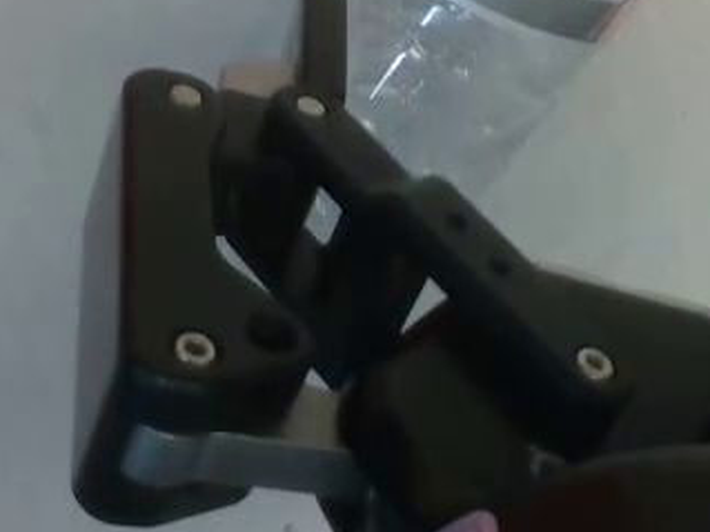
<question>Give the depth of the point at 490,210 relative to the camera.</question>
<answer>0.426m</answer>
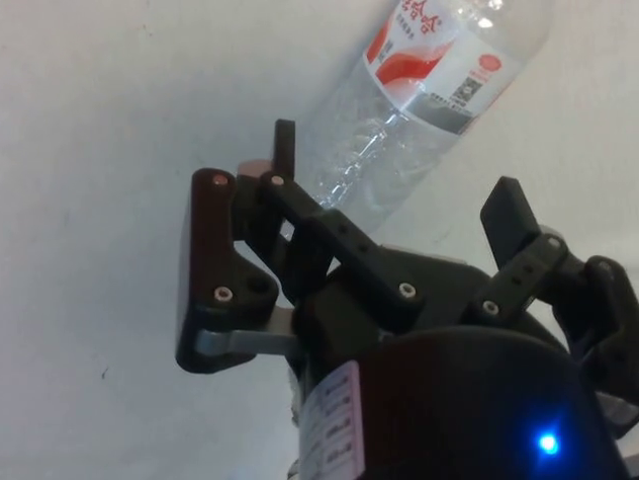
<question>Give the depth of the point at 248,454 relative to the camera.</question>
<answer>0.643m</answer>
